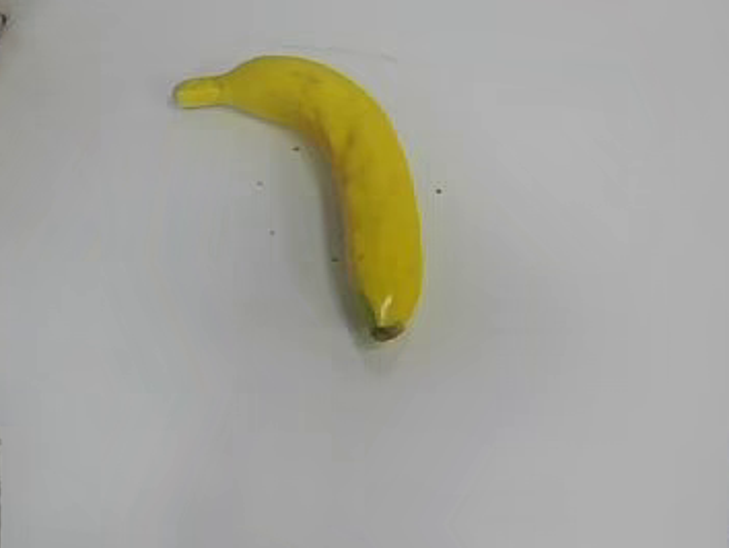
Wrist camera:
Determine the distance from pixel (612,36) to pixel (699,334). Measure in millimeters. Answer: 214
what is distance of pixel (651,516) to the camera
Measure in millimeters. Answer: 398
Distance of pixel (544,334) relative to pixel (36,29)? Measure in millimeters. Answer: 327
How far is pixel (46,456) from where the picture was taken? Measure in millimeters. Answer: 404
Looking at this photo, what's the depth of pixel (699,334)? Measure in millimeters. Answer: 456
Pixel (3,38) is it farther from camera than pixel (544,334)? Answer: yes
How far is pixel (46,456) located from pixel (3,38)? Measure in millimeters. Answer: 269
What distance separates pixel (36,29) from the camera? Measure in millimeters. Answer: 576
